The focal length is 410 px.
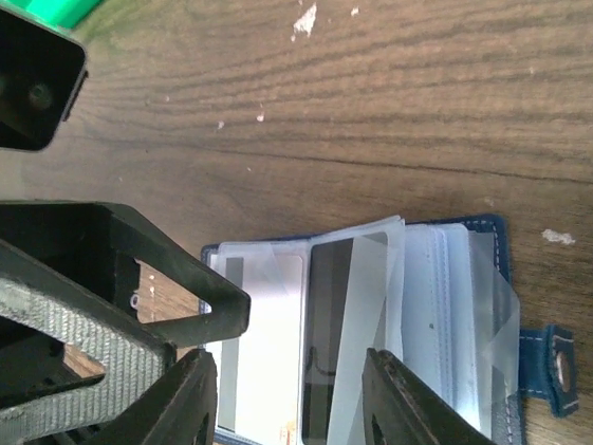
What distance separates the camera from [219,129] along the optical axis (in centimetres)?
25.7

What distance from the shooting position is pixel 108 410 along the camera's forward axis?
0.097 meters

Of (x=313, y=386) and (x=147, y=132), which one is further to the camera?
(x=147, y=132)

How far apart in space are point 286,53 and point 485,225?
14.6 centimetres

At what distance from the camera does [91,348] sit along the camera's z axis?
96 millimetres

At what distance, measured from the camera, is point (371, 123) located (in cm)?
19.4

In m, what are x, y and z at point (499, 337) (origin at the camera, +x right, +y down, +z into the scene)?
(0.068, 0.039, 0.139)

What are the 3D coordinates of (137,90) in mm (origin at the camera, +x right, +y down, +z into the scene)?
(-127, -106, 326)

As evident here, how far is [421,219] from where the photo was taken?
17.1 cm

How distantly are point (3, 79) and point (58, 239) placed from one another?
0.194 ft

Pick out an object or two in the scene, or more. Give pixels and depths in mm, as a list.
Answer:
- pale grey-white card (265,364): 191 mm
- dark card (330,342): 168 mm

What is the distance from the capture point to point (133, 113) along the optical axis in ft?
1.058

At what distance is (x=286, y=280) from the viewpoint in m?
0.192

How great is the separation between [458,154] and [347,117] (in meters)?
0.058

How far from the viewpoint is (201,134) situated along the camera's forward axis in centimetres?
26.6

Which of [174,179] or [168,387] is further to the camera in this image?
[174,179]

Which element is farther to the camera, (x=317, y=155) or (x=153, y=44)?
(x=153, y=44)

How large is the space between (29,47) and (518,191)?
6.73 inches
